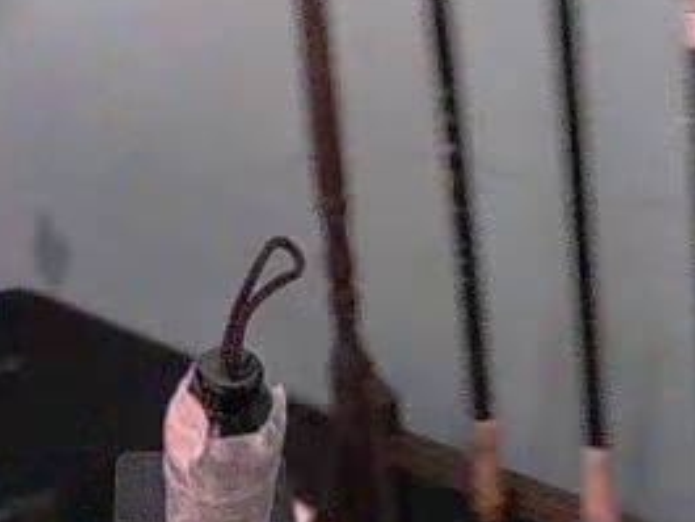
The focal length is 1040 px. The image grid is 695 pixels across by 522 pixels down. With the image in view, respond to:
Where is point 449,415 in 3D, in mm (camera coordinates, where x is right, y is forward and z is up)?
(53, 598, -84)

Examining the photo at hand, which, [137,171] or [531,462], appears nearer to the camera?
[531,462]

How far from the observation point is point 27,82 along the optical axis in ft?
2.65

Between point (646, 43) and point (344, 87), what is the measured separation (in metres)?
0.17

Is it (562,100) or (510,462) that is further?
(510,462)

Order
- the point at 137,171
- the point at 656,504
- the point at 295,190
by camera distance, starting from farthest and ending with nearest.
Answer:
the point at 137,171, the point at 295,190, the point at 656,504

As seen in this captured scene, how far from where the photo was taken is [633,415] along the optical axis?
1.695 feet

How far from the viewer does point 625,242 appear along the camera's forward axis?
0.48 metres

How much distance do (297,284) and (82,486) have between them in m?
0.18

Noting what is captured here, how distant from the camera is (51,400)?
0.74 metres

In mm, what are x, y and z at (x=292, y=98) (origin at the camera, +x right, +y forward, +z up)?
(-32, 594, 94)

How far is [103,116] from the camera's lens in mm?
745

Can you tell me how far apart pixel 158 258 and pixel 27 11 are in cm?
22.0

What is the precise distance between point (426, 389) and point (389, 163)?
0.13 m

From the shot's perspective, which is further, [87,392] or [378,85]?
[87,392]

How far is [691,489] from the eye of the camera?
511 mm

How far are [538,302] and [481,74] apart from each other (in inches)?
4.53

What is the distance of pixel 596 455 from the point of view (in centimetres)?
35.6

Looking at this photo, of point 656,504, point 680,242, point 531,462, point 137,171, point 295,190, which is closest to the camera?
point 680,242

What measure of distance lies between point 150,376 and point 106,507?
0.15 meters

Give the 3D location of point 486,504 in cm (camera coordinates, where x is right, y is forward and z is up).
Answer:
(4.7, 39.2, -8.6)

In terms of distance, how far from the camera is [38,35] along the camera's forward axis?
0.77 m

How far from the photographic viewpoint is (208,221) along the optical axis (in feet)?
2.30
